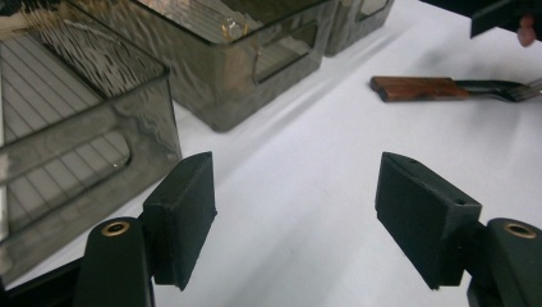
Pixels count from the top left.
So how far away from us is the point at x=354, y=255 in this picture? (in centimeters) 17.5
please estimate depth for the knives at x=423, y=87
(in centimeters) 28.7
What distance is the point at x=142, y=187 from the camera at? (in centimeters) 18.1
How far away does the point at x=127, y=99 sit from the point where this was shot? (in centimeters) 13.2
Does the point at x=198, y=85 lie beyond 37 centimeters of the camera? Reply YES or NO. NO
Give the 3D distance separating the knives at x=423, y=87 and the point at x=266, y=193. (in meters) 0.209
